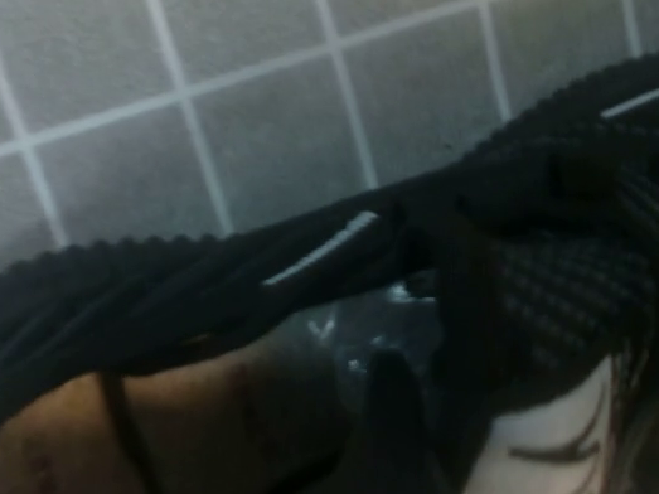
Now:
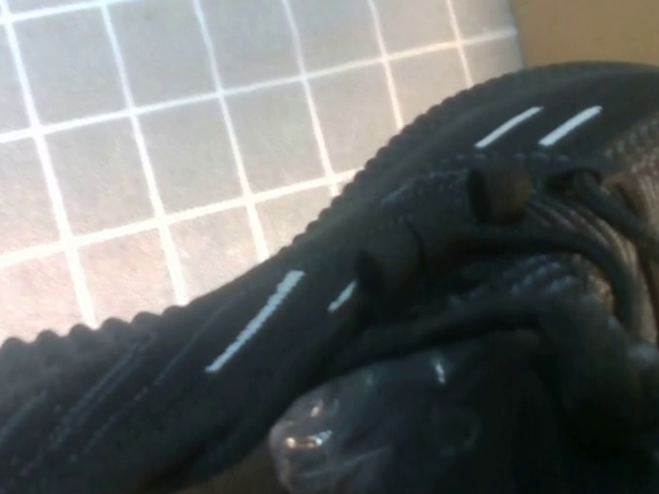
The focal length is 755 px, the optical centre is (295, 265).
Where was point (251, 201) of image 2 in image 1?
[337, 47]
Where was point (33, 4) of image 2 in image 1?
out of view
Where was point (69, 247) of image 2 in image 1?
[23, 149]
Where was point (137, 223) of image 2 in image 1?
[139, 99]
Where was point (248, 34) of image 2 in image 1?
out of view
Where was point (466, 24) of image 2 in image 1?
out of view
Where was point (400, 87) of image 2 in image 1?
out of view
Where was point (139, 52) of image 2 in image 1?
out of view
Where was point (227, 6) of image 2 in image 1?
out of view
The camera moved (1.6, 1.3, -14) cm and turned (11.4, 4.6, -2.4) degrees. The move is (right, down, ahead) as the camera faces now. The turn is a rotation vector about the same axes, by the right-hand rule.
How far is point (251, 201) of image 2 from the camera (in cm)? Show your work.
Same point in image 1: (337, 47)
Lens distortion: small
Corrected for the turn = (337, 47) rotated by (-11.4, -4.6, 2.4) degrees = (281, 204)
Parallax in x = 281 - 251 = 30 px
Pixels from centre = 281 - 295 = -14 px
Depth = (focal length * move right - pixels from centre * move ahead) / parallax = (755 * 1.6 - (-14) * (-14)) / 30 = (1208 - 196) / 30 = 1012 / 30 = 33.7 cm
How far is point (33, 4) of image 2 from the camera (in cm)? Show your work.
Same point in image 1: out of view, so can't triangulate
Depth ≈ 31.5 cm
